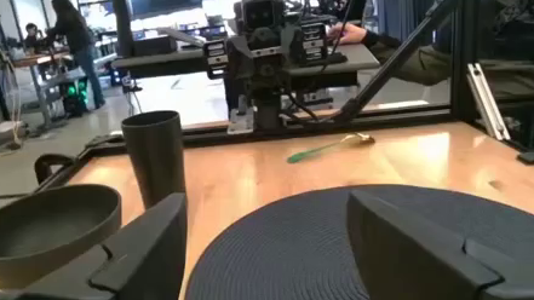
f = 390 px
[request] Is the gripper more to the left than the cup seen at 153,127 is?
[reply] no
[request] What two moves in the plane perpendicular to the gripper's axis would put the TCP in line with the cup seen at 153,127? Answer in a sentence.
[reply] You'd move 10.1 cm left and 9.7 cm down.
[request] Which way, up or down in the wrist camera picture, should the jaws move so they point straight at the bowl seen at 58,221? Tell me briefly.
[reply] Down, toward the bowl seen at 58,221.
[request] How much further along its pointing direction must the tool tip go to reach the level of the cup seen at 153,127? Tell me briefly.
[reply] 35.6 cm along the approach axis.
